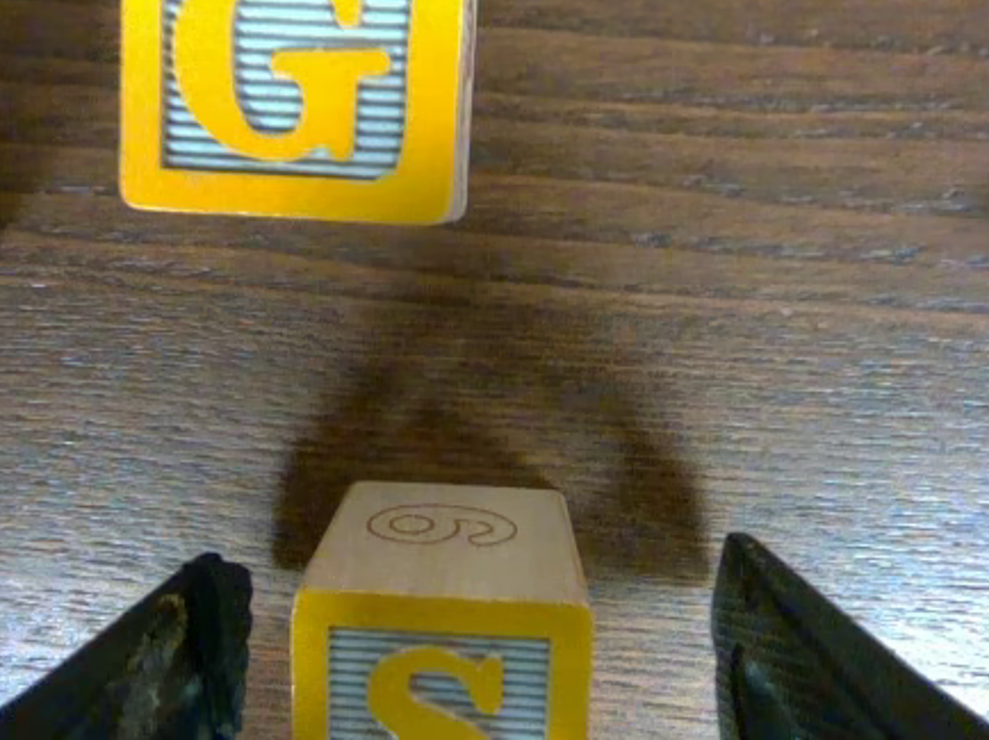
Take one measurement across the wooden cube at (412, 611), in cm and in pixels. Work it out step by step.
Actual span ≈ 3.0 cm
Opposite edges: (295, 611), (589, 611)
Span in pixels = 589 - 295 = 294 px
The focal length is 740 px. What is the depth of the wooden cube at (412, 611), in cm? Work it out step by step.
Depth = focal length * actual span / span in pixels = 740 * 3.0 / 294 = 7.6 cm
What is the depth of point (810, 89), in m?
0.095
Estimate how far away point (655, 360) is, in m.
0.101
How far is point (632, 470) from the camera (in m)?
0.103
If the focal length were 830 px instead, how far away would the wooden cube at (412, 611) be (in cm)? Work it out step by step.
Depth = focal length * actual span / span in pixels = 830 * 3.0 / 294 = 8.5 cm
